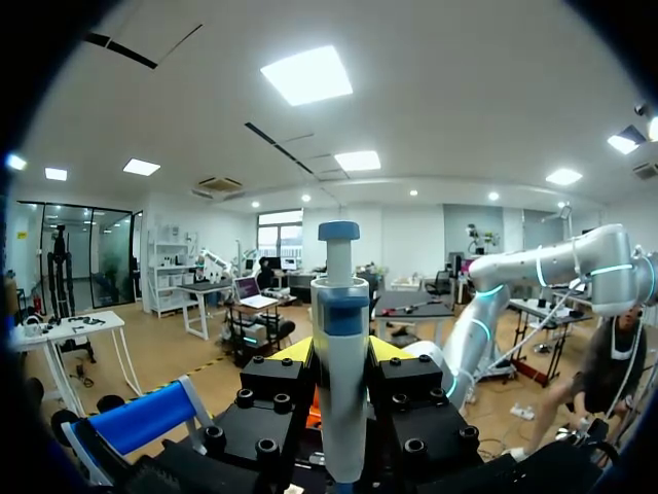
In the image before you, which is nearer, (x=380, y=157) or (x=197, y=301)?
(x=380, y=157)

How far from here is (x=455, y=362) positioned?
1.177ft

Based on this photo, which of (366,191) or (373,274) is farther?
(366,191)

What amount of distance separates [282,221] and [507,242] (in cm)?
613.6

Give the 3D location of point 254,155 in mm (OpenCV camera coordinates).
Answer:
(-1203, -1437, 2685)

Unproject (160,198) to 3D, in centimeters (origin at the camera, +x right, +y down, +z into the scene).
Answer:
(-383.6, -127.7, 339.3)

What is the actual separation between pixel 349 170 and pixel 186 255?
390.4 centimetres

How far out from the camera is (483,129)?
5.739 feet

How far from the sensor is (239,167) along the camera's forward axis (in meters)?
2.987

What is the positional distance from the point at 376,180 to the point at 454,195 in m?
1.869

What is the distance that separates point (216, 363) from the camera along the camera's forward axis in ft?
6.539

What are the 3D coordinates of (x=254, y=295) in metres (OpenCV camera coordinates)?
(-0.923, 0.416, 2.224)

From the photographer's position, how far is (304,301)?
5375 mm

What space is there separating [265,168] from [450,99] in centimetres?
282.0

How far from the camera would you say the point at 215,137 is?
2013 millimetres

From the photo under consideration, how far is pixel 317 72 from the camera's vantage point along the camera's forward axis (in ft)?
3.896

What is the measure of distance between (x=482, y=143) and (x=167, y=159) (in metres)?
4.317

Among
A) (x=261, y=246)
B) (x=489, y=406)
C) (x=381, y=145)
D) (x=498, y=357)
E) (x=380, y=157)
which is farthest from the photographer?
(x=261, y=246)

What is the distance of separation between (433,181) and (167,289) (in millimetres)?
5381

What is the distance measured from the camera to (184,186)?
3.451 m

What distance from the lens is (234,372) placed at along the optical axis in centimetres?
189.4

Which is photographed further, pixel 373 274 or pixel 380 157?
pixel 373 274

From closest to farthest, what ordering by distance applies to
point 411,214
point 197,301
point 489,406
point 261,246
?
point 489,406
point 197,301
point 411,214
point 261,246
